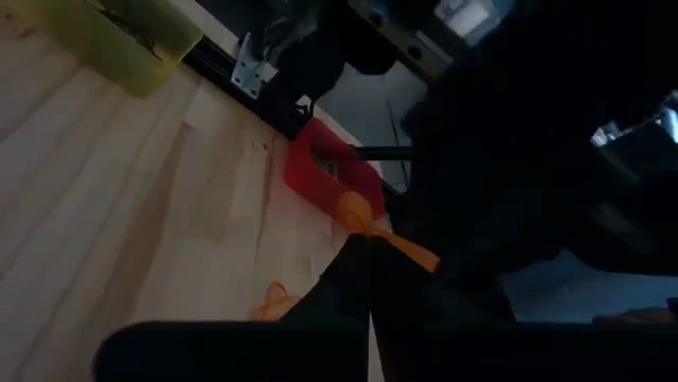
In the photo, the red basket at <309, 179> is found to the left of the gripper.
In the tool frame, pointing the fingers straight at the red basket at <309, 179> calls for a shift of 6.1 cm left and 10.6 cm down.
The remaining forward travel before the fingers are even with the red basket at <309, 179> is 41.4 cm.
